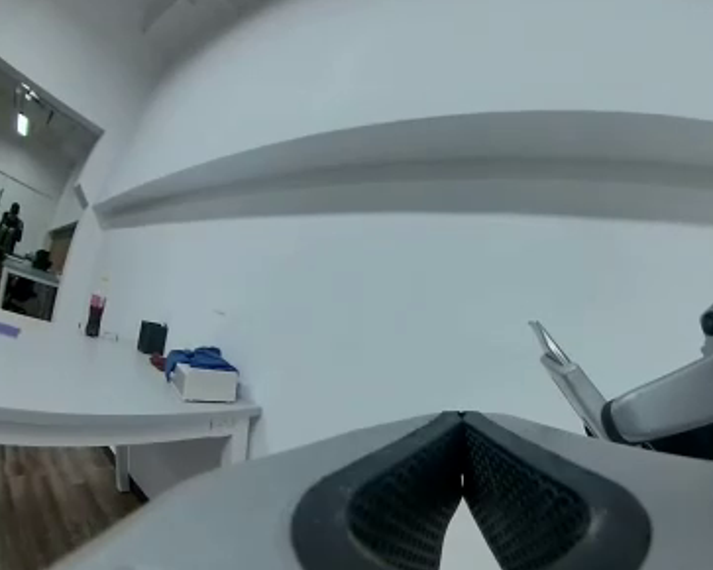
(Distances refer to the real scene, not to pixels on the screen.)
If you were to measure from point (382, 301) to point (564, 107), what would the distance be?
597 mm

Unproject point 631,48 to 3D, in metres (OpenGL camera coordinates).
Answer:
(0.580, 0.563, -0.360)

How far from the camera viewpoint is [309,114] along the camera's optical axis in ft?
2.710

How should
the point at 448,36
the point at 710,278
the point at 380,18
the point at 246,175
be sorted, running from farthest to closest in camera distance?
the point at 246,175 → the point at 380,18 → the point at 448,36 → the point at 710,278

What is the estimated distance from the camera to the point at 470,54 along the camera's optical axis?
0.586 m

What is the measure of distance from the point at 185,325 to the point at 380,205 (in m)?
0.904

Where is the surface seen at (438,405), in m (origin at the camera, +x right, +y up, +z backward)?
(0.162, -0.259, -0.590)

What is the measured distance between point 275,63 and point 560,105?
3.803 feet

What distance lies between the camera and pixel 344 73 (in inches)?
32.07

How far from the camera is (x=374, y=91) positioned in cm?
71.3

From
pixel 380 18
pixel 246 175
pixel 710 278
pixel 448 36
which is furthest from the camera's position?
pixel 246 175

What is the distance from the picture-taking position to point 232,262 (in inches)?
43.22

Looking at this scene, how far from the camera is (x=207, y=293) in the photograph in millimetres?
1140

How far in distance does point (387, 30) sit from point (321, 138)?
1.515 ft

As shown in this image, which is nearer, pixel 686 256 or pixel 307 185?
pixel 686 256

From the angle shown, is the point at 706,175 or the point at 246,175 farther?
the point at 246,175

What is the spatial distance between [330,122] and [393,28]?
0.432 metres

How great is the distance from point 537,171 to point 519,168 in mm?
46

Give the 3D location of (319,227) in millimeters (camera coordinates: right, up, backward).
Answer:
(-115, 171, -909)

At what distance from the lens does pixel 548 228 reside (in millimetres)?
546

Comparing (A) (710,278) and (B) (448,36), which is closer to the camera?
(A) (710,278)

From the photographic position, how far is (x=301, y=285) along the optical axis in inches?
34.70

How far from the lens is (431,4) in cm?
74.6
